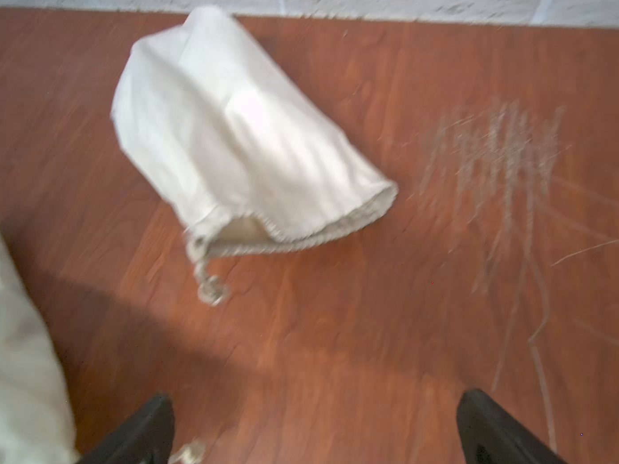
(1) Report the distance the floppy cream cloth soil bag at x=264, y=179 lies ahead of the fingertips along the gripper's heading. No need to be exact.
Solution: 15 centimetres.
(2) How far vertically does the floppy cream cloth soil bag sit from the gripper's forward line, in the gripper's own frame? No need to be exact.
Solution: 3 centimetres up.
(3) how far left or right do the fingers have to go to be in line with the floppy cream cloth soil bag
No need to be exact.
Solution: 4 centimetres left.
